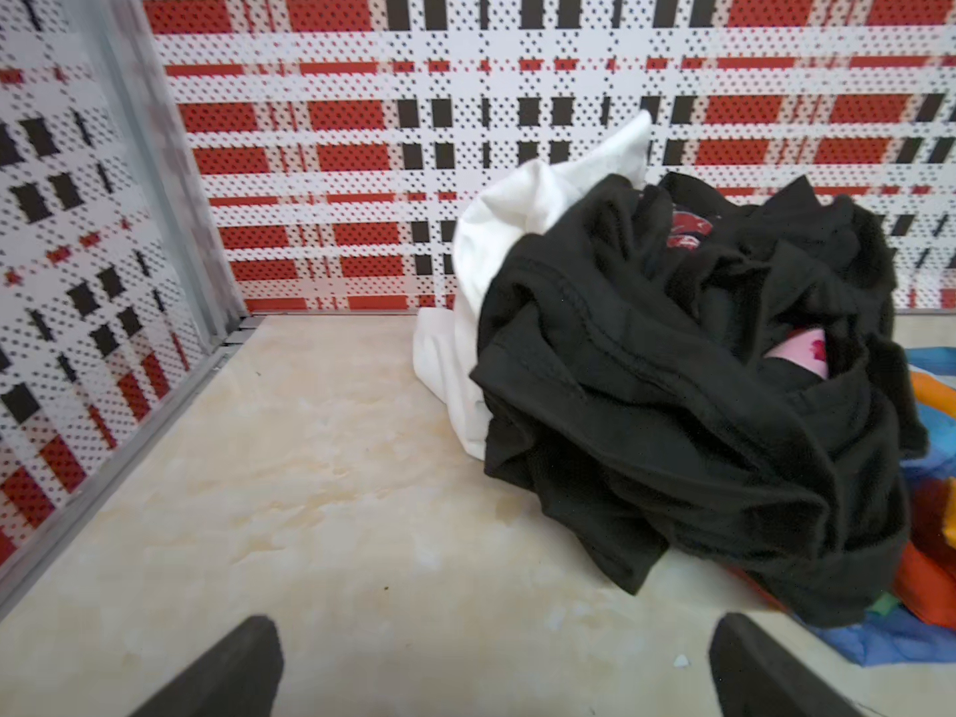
sensor-to-cloth located at <669, 437> distance: 14 cm
tool tip to the white garment located at <527, 200>: 19 cm
left-right and up-down from the tool axis to the cloth located at <669, 437>: right by 6 cm, up by 1 cm
